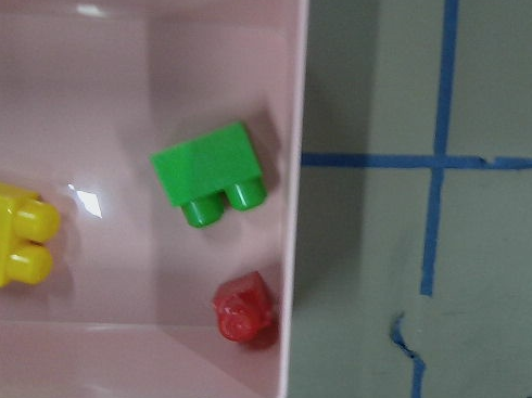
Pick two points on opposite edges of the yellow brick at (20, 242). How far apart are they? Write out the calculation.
Real span ≈ 6.3 cm
Edge pixels: (20, 188), (20, 280)
Span in the image = 280 - 188 = 92 px
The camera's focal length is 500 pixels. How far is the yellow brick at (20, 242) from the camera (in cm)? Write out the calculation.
Depth = focal length * real span / span in the image = 500 * 6.3 / 92 = 34.2 cm
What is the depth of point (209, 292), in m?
0.380
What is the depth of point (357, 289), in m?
0.388
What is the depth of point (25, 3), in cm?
32.0
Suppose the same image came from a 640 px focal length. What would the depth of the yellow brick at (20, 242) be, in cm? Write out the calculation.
Depth = focal length * real span / span in the image = 640 * 6.3 / 92 = 43.8 cm
